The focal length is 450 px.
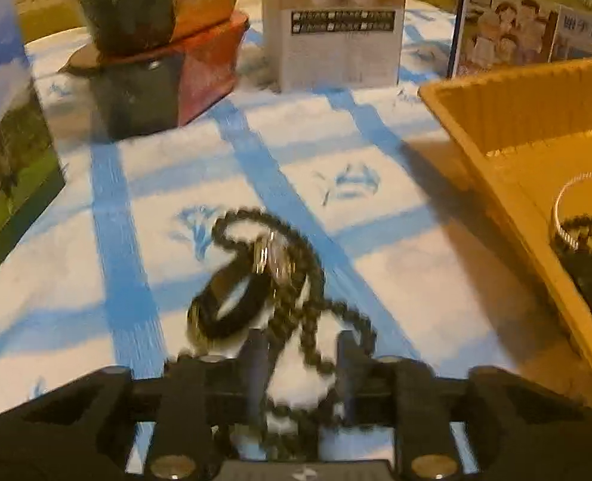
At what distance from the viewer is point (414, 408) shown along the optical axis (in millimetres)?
79

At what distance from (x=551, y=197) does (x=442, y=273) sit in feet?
0.429

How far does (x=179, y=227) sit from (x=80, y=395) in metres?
0.221

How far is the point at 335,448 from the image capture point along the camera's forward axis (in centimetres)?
18.4

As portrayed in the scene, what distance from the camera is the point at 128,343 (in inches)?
8.86

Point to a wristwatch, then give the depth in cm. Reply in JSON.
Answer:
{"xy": [244, 283], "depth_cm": 25.5}

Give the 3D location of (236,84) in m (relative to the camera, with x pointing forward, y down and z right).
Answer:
(0.467, -0.172, -0.067)

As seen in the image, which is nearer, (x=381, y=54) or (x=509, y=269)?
(x=509, y=269)

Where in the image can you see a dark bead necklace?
(310, 295)

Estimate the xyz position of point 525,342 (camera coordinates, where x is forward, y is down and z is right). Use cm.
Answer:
(22.1, 5.8, 12.8)

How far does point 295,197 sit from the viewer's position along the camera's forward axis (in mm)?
320

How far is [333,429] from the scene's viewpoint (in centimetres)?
19.0

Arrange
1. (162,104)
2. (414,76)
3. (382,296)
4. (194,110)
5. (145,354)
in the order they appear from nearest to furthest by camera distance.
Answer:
(145,354), (382,296), (162,104), (194,110), (414,76)

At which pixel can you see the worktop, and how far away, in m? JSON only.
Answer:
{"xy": [376, 235], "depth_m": 0.290}

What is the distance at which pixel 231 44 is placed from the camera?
41.9cm

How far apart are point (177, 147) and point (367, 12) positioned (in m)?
0.235

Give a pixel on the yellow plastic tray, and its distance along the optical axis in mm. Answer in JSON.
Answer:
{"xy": [525, 133], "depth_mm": 350}

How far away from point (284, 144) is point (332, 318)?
18.4cm

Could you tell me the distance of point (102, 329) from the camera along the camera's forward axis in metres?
0.232

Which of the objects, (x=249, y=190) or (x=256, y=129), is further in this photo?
(x=256, y=129)

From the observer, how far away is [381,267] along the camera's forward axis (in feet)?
0.882
